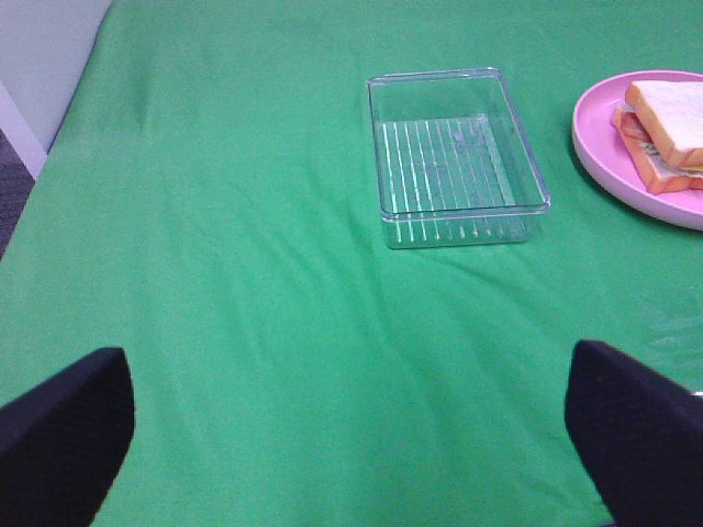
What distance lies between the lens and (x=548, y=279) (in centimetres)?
43.4

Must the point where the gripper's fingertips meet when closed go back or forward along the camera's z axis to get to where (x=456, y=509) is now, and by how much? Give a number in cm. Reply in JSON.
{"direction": "forward", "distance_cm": 20.9}

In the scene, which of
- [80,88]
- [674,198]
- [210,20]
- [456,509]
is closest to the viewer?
[456,509]

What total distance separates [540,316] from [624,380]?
1.078 feet

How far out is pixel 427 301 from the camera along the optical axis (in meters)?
0.42

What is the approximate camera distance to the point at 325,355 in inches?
15.68

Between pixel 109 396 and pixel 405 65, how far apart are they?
58.5 cm

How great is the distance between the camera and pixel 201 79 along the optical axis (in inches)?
24.81

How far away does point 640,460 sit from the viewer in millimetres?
96

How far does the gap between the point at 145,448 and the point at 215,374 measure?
64 millimetres

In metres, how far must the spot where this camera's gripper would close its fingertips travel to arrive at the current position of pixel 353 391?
0.27

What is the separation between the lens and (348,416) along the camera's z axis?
1.209ft

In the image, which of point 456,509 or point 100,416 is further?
point 456,509

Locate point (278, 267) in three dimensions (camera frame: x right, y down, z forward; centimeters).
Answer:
(-5.9, 2.3, 45.1)

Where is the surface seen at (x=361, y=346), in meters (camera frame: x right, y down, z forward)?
(0.009, 0.079, 0.402)

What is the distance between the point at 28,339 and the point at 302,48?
0.44 meters

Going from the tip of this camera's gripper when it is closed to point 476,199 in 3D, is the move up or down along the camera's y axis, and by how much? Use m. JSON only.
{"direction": "up", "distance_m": 0.068}

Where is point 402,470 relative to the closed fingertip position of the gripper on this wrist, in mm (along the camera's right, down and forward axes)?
(34, 114, 224)

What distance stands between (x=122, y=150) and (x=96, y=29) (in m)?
0.24

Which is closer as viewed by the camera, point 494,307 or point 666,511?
point 666,511

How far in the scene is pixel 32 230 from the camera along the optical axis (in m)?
0.49

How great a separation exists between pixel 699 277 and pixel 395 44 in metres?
0.41

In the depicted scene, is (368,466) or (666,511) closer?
(666,511)

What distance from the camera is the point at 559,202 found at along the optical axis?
1.596ft

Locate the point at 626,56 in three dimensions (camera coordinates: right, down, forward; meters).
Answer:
(0.316, -0.209, 0.624)

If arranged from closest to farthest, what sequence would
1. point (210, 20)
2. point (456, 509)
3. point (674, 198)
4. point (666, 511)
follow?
point (666, 511) < point (456, 509) < point (674, 198) < point (210, 20)

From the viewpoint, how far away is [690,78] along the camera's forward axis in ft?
1.81
